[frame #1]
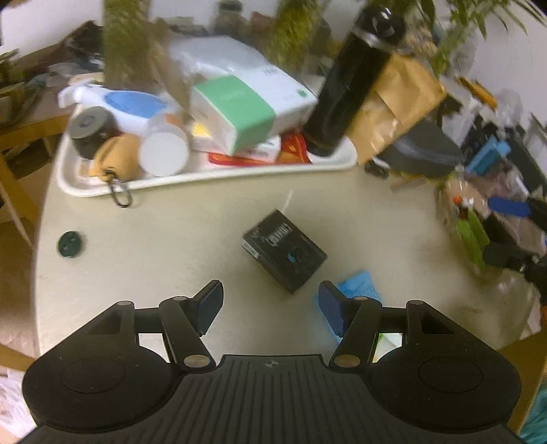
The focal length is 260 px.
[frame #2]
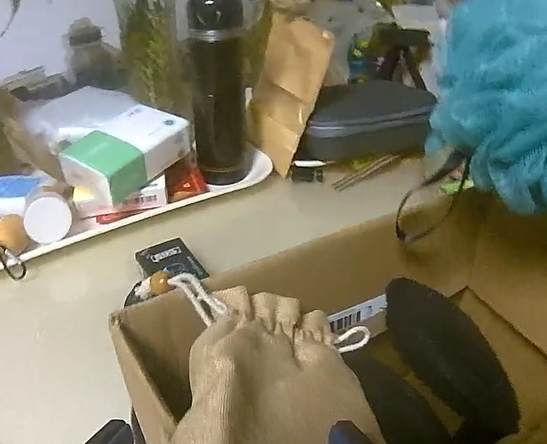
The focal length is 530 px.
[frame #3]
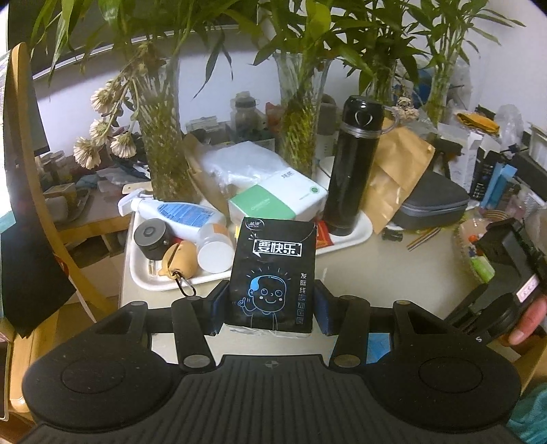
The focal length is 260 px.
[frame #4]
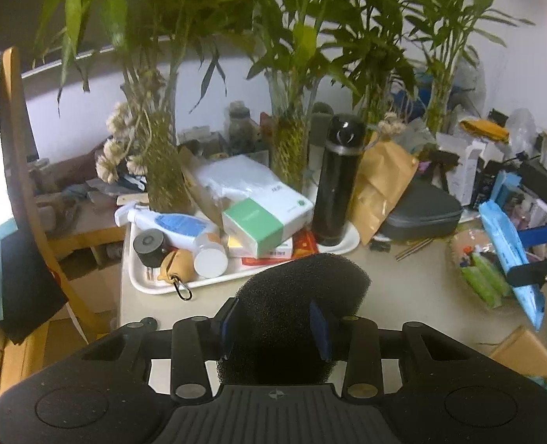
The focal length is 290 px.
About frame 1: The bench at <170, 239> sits 241 mm from the camera.
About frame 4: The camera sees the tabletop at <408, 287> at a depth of 471 mm.
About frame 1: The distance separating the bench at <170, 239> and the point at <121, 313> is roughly 168 mm.
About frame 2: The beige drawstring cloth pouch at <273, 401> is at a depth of 187 mm.
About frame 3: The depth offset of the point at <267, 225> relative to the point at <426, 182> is -309 mm.
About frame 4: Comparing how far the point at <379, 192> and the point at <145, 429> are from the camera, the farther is the point at <379, 192>.
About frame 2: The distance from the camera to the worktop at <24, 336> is 447 mm.
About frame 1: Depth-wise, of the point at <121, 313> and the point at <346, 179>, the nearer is the point at <121, 313>.
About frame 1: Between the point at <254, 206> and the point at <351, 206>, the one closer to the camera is the point at <254, 206>.
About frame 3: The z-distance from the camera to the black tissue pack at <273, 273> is 137 mm.
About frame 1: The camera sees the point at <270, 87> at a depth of 273 mm.
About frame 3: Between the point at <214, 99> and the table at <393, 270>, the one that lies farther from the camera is the point at <214, 99>.
